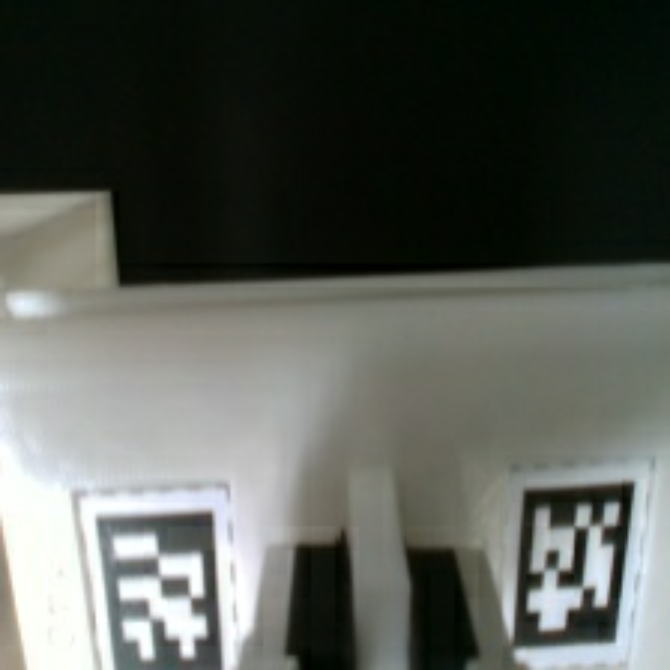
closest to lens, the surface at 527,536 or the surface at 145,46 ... surface at 527,536
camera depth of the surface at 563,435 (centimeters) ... 8.2
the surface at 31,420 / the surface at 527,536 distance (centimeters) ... 8.6
